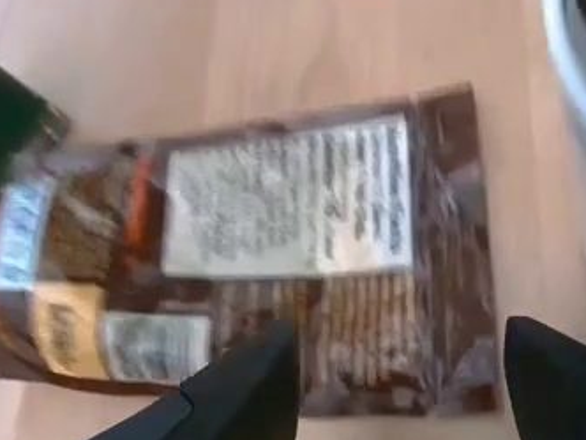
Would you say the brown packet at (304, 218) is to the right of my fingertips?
Nope

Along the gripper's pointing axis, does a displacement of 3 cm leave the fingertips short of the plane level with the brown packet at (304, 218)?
Yep

